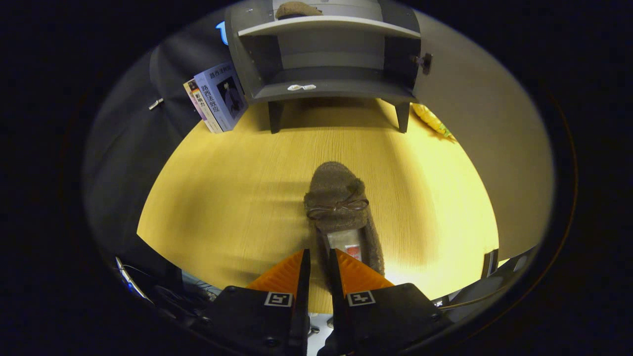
**Which is the far one, the wooden table at (x=222, y=197) or the spot at (x=385, y=112)?**
spot at (x=385, y=112)

**Which is the far one, the small white sticker at (x=298, y=87) or the spot at (x=209, y=250)?**
small white sticker at (x=298, y=87)

**Which is the far one, the spot at (x=265, y=224) or the spot at (x=300, y=177)?**
spot at (x=300, y=177)

**Depth estimate for the spot at (x=418, y=155), please. Give it in m. Number only.**
0.33

**What depth does the camera see the spot at (x=350, y=141) at (m)? Number only.**
0.36

**Does the spot at (x=201, y=200) sit beyond the 0.1 metres mark from the camera?**
Yes

